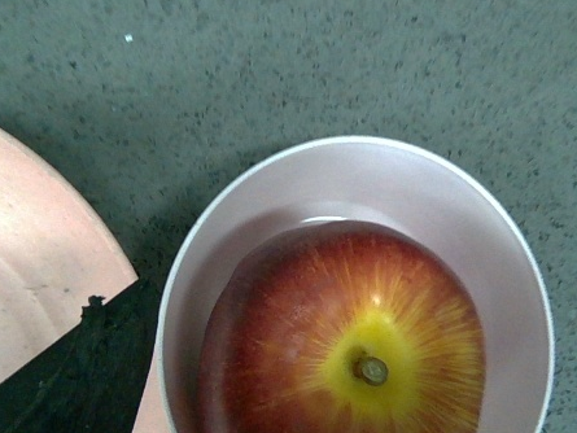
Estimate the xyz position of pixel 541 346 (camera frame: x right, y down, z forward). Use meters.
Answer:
(0.074, 0.038, 0.148)

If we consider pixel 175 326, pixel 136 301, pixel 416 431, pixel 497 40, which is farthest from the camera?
pixel 497 40

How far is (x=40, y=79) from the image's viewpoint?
18.9cm

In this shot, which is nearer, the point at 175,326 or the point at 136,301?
the point at 136,301

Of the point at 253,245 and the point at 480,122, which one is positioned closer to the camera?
the point at 253,245

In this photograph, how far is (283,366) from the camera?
116 millimetres

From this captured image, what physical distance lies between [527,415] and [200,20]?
184 millimetres

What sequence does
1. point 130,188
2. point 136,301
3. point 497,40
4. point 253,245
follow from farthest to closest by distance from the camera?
point 497,40, point 130,188, point 253,245, point 136,301

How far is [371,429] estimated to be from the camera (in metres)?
0.113

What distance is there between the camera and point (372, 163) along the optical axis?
0.539ft

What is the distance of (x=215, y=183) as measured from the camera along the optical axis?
0.636 ft

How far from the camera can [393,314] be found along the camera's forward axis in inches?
4.77

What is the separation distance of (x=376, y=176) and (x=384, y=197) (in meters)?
0.010

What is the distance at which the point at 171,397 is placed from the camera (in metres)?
0.133

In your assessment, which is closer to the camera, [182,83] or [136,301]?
[136,301]

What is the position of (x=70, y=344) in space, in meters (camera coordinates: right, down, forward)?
(-0.033, 0.019, 0.081)

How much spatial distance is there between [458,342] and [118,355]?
7.7 cm

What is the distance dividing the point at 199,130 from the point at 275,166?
5.9 cm

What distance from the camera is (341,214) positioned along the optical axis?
0.181 meters

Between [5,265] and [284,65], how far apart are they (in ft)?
0.411

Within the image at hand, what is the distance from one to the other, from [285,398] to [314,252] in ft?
0.112

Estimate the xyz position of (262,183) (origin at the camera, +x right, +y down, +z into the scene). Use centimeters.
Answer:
(-0.7, -1.0, 15.3)

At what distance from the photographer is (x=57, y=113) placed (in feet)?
0.615
